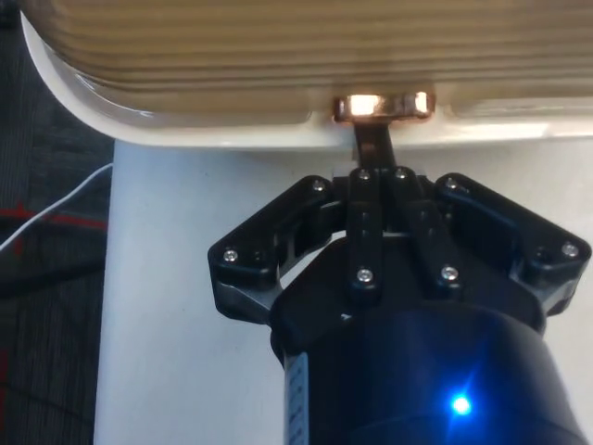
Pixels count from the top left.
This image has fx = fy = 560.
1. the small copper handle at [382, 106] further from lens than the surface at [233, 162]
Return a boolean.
False
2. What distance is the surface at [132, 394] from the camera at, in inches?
17.4 inches.
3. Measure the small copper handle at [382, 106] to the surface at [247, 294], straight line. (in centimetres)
8.9 centimetres.
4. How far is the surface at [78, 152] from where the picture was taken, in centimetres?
124.8 centimetres.
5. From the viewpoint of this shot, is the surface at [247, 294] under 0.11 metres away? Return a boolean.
False
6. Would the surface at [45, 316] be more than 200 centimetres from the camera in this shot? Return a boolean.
False
